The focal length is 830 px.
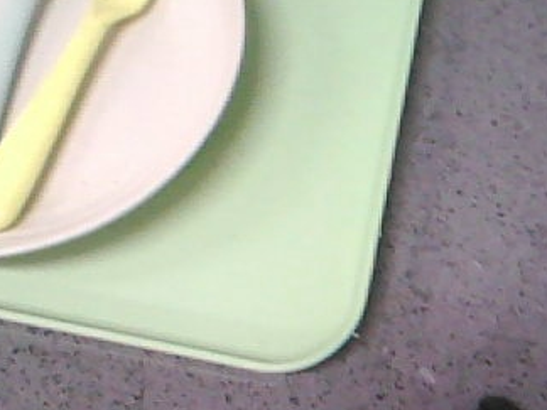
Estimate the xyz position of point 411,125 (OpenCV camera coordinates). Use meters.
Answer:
(0.058, -0.033, 0.350)

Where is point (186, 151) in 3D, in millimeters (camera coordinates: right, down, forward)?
(-33, -21, 323)

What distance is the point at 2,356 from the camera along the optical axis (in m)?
0.32

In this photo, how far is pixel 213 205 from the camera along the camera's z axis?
338 mm

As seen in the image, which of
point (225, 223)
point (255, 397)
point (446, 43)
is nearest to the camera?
point (255, 397)

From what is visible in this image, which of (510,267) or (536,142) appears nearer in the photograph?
(510,267)

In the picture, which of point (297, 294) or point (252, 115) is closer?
point (297, 294)

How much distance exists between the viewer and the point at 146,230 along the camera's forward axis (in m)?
0.34

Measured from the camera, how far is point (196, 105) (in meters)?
0.35

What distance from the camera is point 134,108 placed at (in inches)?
14.01

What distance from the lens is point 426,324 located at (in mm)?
313

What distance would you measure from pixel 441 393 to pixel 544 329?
0.05m

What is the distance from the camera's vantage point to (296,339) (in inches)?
12.12

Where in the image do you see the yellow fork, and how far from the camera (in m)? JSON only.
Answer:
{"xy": [70, 70], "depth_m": 0.359}

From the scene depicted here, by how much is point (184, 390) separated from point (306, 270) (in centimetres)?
6.5

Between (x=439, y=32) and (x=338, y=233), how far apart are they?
0.354 ft

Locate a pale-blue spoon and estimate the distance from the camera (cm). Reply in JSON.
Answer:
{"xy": [7, 31], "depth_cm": 36.8}

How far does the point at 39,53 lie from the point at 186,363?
0.15 metres

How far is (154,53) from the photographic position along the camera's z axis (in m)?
0.37
